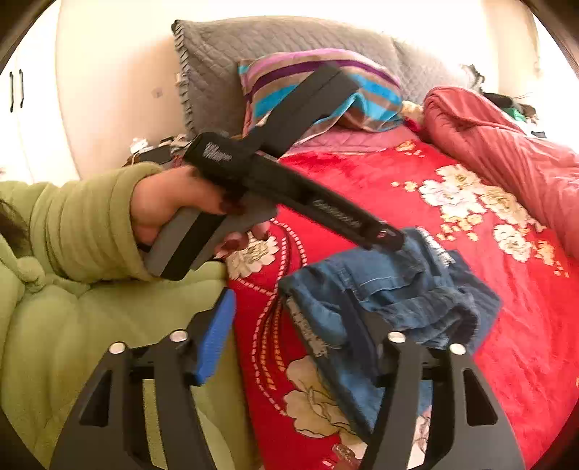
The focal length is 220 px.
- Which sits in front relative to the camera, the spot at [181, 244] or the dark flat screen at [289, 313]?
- I can't spot any dark flat screen.
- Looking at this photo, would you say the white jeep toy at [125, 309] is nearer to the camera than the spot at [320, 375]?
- I can't spot any white jeep toy.
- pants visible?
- Yes
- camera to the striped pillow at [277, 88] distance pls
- About 569 millimeters
